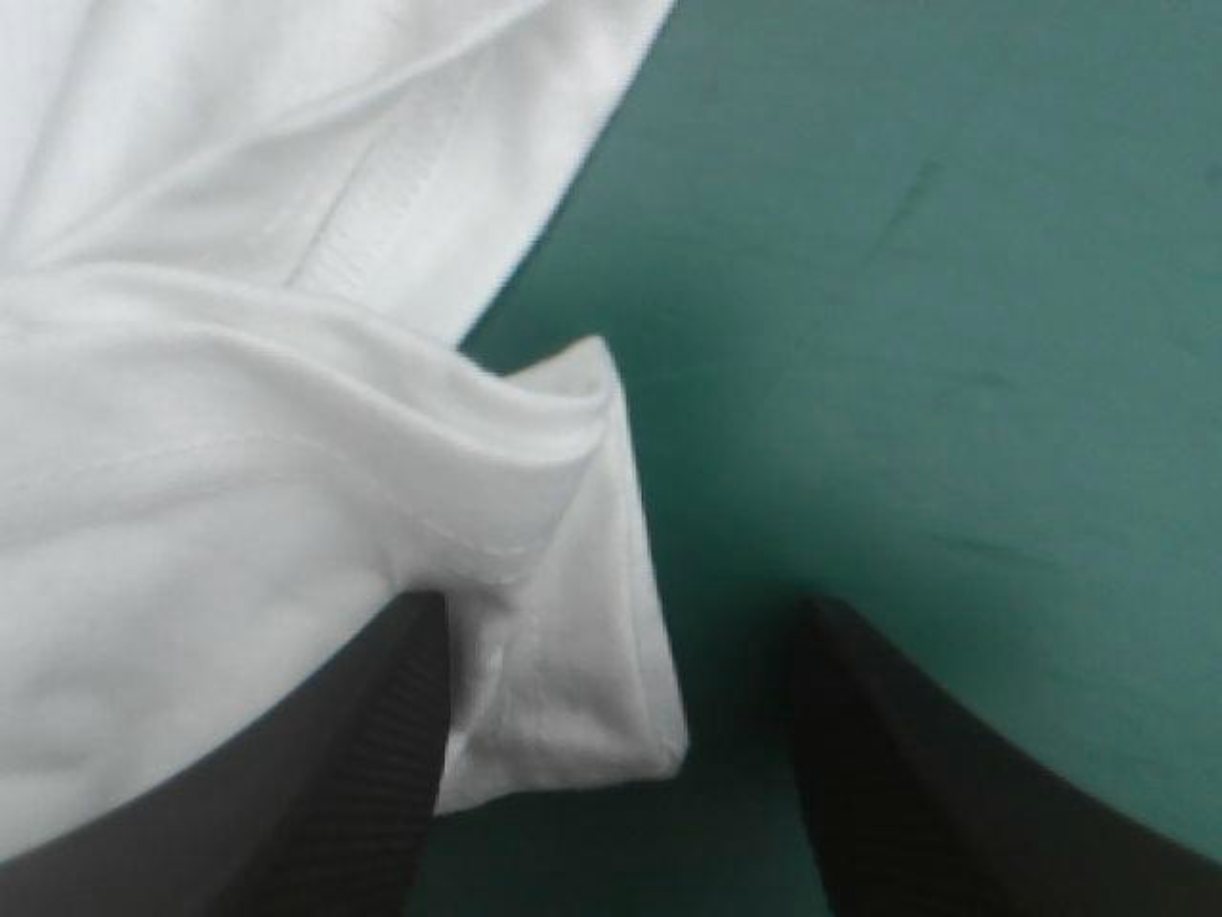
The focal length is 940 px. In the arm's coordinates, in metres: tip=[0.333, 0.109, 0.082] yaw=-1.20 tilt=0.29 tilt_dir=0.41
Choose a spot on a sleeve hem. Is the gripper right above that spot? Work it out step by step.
Sleeve hem: at (573, 553)
Going straight down, the gripper lands at: (619, 662)
Error right in the image: about -0.006 m
Error up in the image: about 0.014 m
Image right, in the arm's axes = (cos(yaw), sin(yaw)) = (cos(-1.20), sin(-1.20)) = (0.362, -0.932)
Image up, in the arm's axes = (-sin(yaw), cos(yaw)) = (0.932, 0.362)
Move = error right * image right + error up * image up = -0.006 * (0.362, -0.932) + 0.014 * (0.932, 0.362) = (0.011, 0.011) m
New position = tip + move = (0.333, 0.109) + (0.011, 0.011) = (0.344, 0.120) m
Length of the move = sqrt(0.011^2 + 0.011^2) = 0.016 m
Lined up (within 0.02 m)? 0.016 < 0.02, so yes
